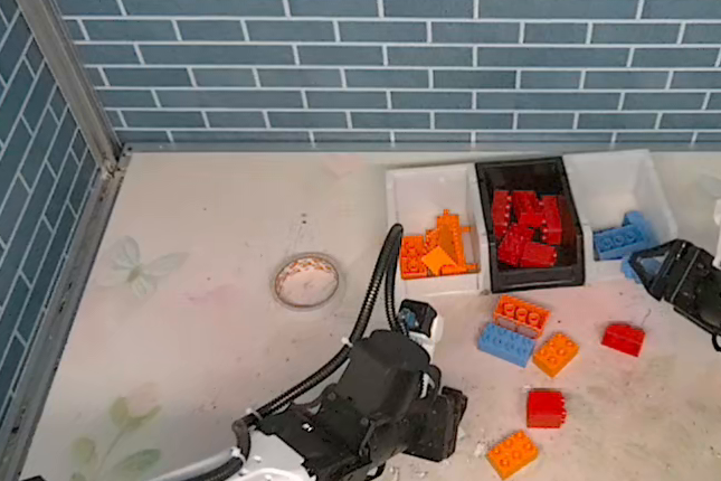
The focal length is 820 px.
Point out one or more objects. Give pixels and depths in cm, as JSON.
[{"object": "red curved lego", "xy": [615, 336], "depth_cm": 102.0}]
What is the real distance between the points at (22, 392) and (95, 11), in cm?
49.8
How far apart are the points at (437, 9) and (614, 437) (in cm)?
58.4
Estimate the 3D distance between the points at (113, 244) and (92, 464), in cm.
31.8
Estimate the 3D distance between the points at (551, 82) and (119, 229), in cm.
64.1
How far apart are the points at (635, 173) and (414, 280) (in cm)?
34.3
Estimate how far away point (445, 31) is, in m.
1.11
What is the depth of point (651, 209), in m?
1.11
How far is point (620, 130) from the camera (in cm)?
126.3
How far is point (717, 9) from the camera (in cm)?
108.4
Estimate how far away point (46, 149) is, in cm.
111.4
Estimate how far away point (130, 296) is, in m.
1.08
